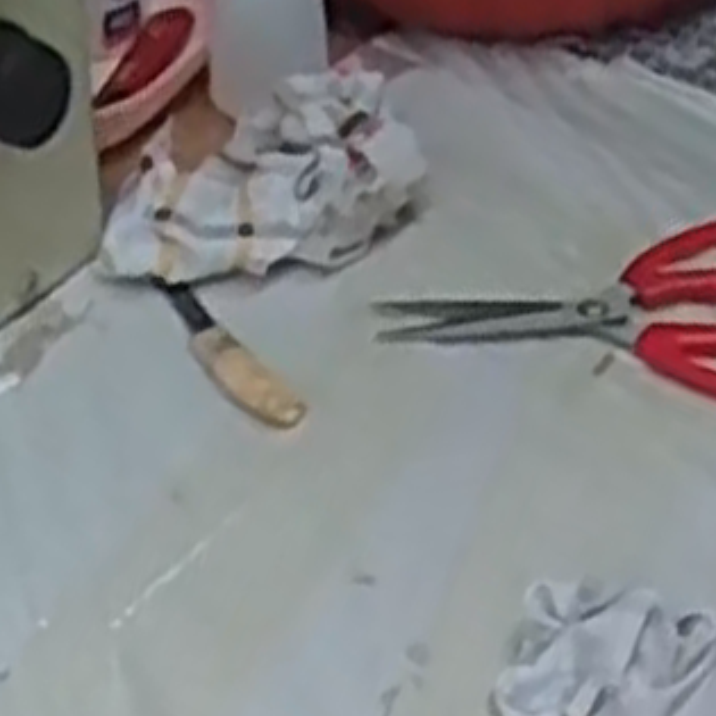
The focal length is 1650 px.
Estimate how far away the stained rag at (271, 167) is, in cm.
52.7
